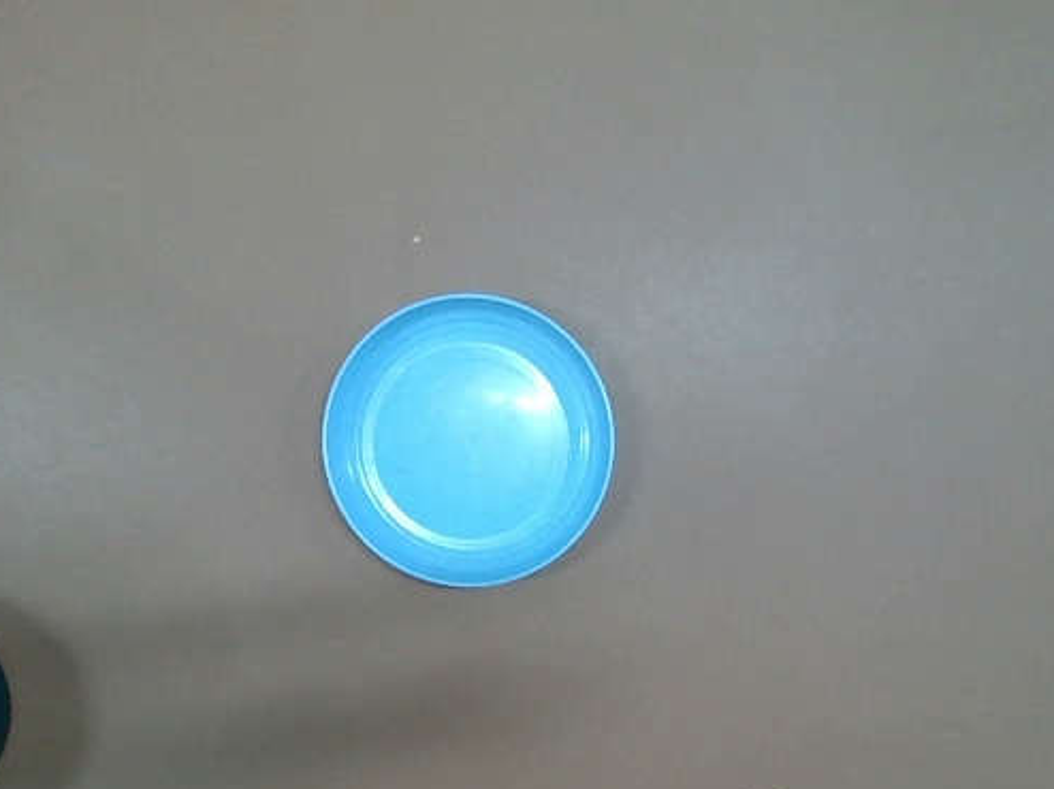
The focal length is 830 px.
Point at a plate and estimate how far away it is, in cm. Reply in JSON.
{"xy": [468, 416], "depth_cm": 56.7}
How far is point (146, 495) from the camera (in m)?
0.58
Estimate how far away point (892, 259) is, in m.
0.57
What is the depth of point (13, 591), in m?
0.59
